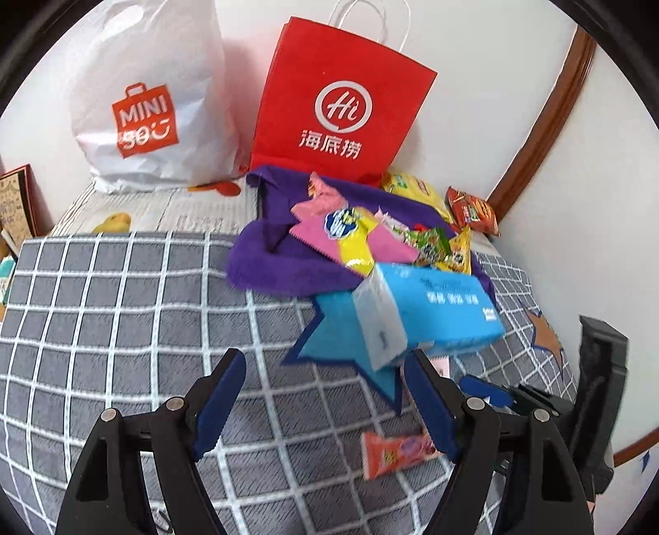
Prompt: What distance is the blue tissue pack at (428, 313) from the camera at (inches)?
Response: 7.9 inches

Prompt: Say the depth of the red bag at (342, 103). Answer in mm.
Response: 291 millimeters

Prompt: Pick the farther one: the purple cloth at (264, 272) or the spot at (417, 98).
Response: the spot at (417, 98)

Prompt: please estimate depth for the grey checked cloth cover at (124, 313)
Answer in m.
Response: 0.165 meters

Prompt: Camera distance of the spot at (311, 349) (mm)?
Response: 210 millimeters

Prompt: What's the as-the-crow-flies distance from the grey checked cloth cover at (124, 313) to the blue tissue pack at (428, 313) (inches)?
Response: 10.3 inches

